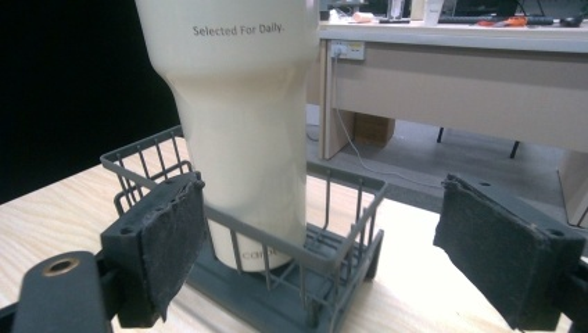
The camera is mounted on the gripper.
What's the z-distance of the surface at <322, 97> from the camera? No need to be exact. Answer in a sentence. It's about 170 cm away.
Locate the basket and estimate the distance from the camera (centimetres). <347, 208>, 36 cm
